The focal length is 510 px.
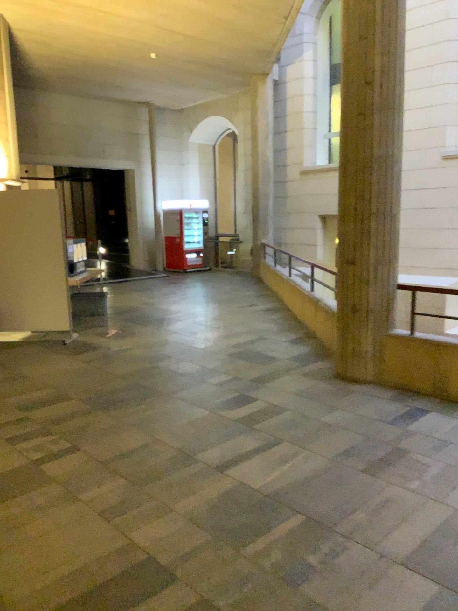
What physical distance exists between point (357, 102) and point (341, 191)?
0.74m

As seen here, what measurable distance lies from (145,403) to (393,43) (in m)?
3.66

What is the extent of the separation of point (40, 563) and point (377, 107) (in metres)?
4.07

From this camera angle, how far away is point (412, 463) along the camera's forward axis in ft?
10.4

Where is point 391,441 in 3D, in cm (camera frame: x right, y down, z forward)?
(111, 97, 346)

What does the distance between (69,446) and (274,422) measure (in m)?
1.47

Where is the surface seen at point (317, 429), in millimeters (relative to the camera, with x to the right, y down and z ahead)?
(644, 943, 3682)

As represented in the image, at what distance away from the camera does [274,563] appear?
89.8 inches

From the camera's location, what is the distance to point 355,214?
4.48m

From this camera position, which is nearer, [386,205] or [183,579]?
[183,579]

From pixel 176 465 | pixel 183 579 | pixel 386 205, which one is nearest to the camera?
pixel 183 579

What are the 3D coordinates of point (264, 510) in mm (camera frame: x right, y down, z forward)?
(194, 1117, 2691)

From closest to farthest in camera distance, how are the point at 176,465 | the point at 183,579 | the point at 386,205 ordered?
1. the point at 183,579
2. the point at 176,465
3. the point at 386,205

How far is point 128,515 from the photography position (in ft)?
8.80

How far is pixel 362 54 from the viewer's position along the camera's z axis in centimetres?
425

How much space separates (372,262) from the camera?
4543 mm

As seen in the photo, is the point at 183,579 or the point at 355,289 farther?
the point at 355,289

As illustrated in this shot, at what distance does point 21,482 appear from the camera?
3055mm

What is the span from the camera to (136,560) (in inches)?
91.6

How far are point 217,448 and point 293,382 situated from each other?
1.48 metres

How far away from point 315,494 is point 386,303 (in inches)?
87.7

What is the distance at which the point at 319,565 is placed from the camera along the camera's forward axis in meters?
2.26
